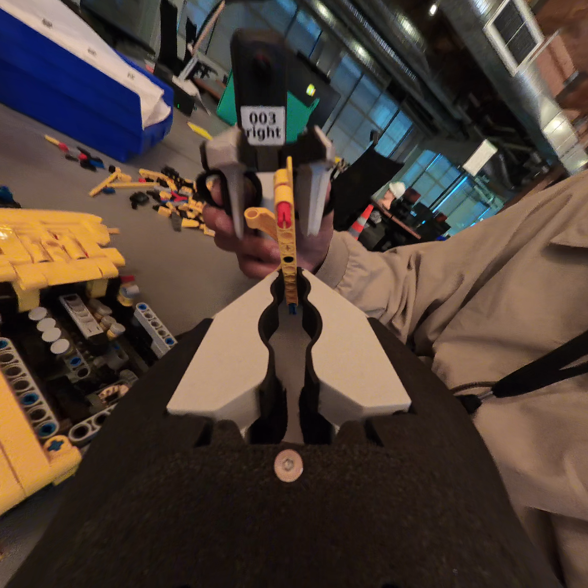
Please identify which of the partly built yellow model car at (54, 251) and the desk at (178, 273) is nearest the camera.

partly built yellow model car

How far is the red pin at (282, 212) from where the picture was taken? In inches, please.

3.8

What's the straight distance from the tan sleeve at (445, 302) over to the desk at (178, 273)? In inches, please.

14.6

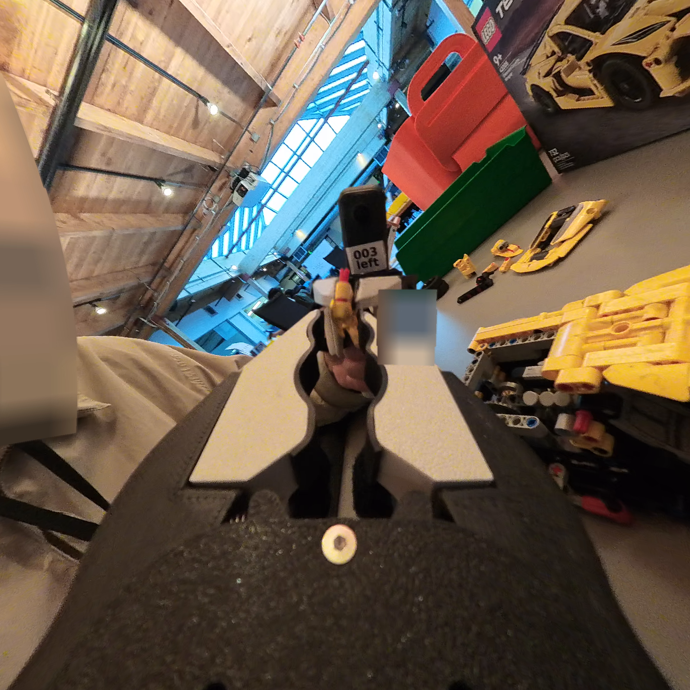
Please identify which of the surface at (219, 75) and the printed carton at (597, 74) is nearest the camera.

printed carton at (597, 74)

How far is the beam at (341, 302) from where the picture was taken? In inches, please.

5.8

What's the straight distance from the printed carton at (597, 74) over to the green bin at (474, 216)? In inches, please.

8.5

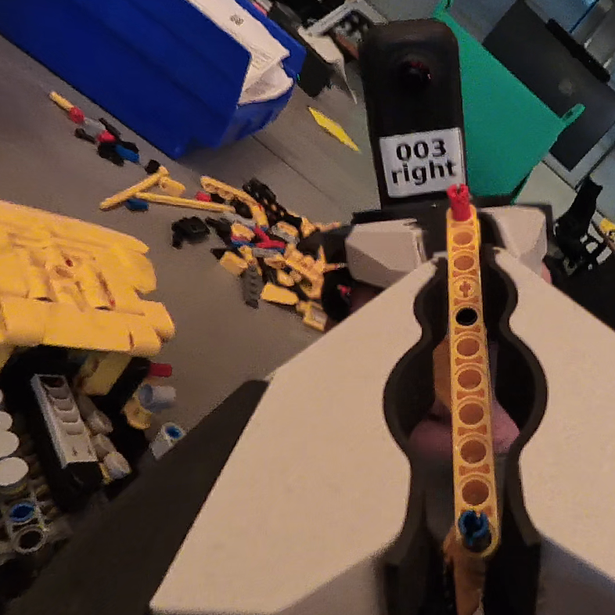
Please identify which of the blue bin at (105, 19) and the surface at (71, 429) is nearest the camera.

surface at (71, 429)

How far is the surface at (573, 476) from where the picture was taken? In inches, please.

2.8

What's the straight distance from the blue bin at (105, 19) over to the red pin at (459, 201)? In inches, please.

16.4

